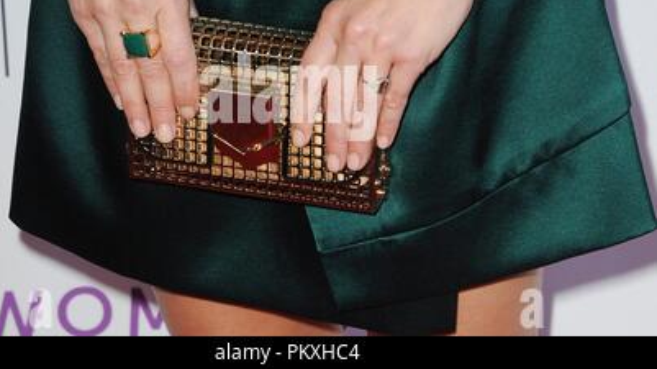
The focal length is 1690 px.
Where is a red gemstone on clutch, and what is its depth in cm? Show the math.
Pixel: (244, 128)
Edges: (217, 91), (271, 161)
Apparent size = √((271 − 217)² + (161 − 91)²) = 88 px
Real size ≈ 6.2 cm
Depth = focal length × real size / apparent size = 1690 × 6.2 / 88 = 119.1 cm
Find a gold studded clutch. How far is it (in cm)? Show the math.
Pixel: (254, 127)
Edges: (202, 91), (372, 212)
Apparent size = √((372 − 202)² + (212 − 91)²) = 209 px
Real size ≈ 14.6 cm
Depth = focal length × real size / apparent size = 1690 × 14.6 / 209 = 118.1 cm
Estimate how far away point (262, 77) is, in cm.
116.2
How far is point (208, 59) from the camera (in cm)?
116.9
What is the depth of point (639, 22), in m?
1.559
